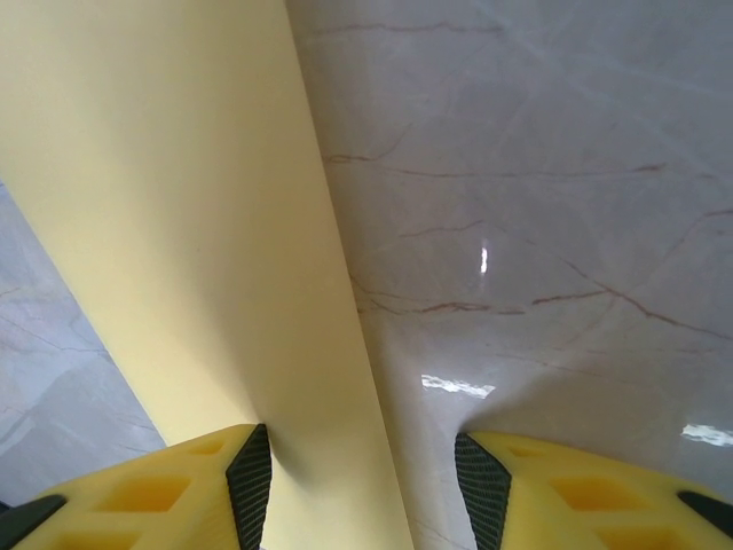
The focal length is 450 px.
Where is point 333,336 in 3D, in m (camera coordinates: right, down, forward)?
(-0.005, 0.011, 0.085)

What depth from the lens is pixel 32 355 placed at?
15.9 cm

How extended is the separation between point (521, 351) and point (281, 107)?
5.2 cm

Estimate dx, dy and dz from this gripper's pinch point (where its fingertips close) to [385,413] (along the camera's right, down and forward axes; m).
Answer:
(0.004, -0.006, 0.002)

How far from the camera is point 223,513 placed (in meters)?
0.066

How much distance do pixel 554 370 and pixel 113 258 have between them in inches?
3.73

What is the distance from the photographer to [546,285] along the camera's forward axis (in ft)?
0.209

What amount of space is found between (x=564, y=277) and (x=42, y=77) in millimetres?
95

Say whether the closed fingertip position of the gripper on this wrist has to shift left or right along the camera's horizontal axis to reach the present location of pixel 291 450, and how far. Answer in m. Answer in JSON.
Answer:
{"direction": "left", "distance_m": 0.017}

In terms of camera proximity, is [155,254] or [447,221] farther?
[155,254]

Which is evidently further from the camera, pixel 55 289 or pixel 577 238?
pixel 55 289

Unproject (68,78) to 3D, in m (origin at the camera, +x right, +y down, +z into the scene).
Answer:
(-0.052, -0.035, 0.078)

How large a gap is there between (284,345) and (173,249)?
0.098 ft

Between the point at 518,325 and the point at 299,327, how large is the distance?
0.040 metres

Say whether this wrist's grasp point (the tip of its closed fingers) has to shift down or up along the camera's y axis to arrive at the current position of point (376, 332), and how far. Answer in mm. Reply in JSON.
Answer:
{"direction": "up", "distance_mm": 25}

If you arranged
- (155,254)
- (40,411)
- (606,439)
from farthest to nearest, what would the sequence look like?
1. (40,411)
2. (155,254)
3. (606,439)

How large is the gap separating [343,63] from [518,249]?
0.034m

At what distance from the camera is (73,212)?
0.100 metres

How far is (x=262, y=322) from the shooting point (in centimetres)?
8.9

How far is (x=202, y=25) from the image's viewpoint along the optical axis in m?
0.062

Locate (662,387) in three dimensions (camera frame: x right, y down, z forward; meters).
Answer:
(0.044, 0.016, 0.065)

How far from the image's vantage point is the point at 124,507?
6.6 cm

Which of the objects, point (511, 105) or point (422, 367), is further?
point (422, 367)

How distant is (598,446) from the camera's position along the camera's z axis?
76mm

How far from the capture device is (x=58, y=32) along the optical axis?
7.4 cm

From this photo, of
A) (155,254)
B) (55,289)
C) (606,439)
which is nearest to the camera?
(606,439)

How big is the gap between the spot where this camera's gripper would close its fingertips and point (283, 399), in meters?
0.021
